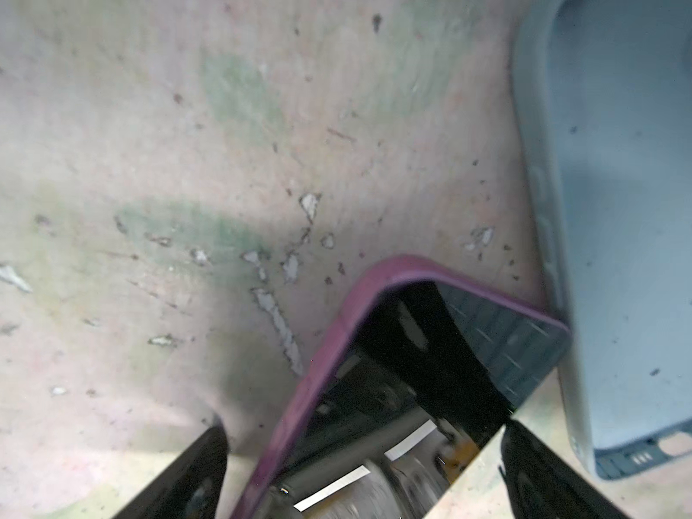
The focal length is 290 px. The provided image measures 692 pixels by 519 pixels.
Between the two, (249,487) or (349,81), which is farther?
(249,487)

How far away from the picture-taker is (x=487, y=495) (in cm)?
11.5

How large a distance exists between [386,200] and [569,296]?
6.2cm

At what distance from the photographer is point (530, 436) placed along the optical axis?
7.9 cm

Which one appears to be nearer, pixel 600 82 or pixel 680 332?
pixel 600 82

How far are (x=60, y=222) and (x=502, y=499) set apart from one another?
173 millimetres

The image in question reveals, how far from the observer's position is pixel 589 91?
2.66 inches

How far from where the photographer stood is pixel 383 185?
7.2cm

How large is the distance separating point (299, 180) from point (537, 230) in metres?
0.064

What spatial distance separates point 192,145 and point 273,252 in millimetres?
28

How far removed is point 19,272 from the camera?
7.4 cm

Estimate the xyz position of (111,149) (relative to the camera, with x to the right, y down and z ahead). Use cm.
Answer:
(-5.1, -2.2, 6.7)

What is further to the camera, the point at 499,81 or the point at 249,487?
the point at 249,487

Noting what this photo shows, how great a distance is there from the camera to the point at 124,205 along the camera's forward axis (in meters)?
0.071

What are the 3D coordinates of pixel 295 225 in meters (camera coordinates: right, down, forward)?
(-0.012, -0.008, 0.074)

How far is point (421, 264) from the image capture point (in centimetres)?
7.7

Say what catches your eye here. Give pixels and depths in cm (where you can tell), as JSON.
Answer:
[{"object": "dark-screened phone", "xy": [408, 382]}, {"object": "purple case", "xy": [399, 267], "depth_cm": 7.6}, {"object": "empty light blue case", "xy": [655, 247], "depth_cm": 8.1}]

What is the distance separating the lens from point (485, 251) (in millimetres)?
79
